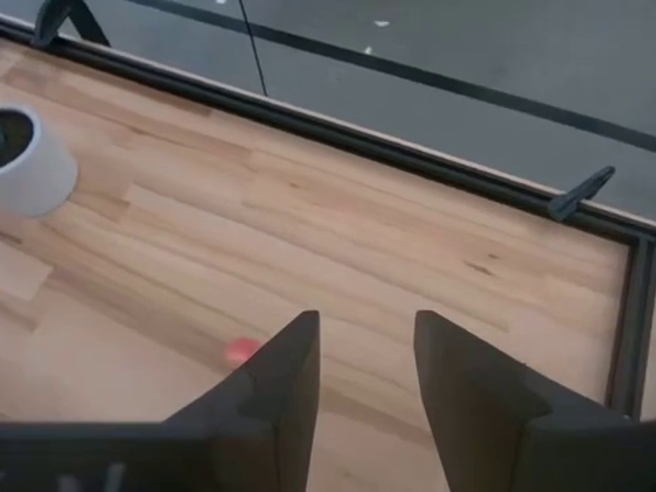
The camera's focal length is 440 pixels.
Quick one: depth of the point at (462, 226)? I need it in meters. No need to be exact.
0.48 m
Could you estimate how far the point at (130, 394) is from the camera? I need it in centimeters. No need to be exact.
40 cm
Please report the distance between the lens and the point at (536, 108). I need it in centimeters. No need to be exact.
172 cm
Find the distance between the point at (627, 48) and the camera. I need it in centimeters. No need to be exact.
186 cm
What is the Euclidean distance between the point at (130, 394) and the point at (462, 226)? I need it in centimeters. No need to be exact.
37 cm
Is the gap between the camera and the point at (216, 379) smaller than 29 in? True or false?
True
